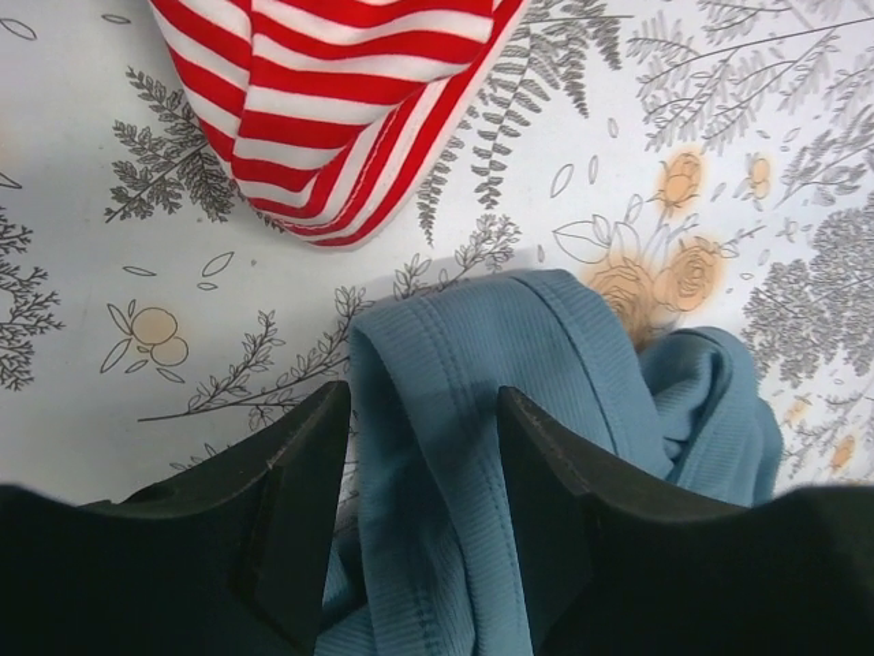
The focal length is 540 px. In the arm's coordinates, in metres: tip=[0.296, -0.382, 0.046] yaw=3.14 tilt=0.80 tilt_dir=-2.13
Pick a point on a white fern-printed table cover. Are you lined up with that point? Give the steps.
White fern-printed table cover: pixel (669, 151)
Where the gripper would land if it went straight down: (421, 397)
Offset right in the image ≈ 0.105 m
Offset up in the image ≈ 0.071 m
Image right, in the arm's axes = (cos(yaw), sin(yaw)) = (cos(3.14), sin(3.14)) = (-1.000, 0.002)
Image up, in the arm's axes = (-sin(yaw), cos(yaw)) = (-0.002, -1.000)
Move = offset right * image right + offset up * image up = 0.105 * (-1.000, 0.002) + 0.071 * (-0.002, -1.000) = (-0.105, -0.071) m
Target = tip + move = (0.296, -0.382) + (-0.105, -0.071) = (0.191, -0.453) m
Distance to move = sqrt((-0.105)^2 + (-0.071)^2) = 0.127 m
Lined up (within 0.02 m)? 0.127 >= 0.02, so no
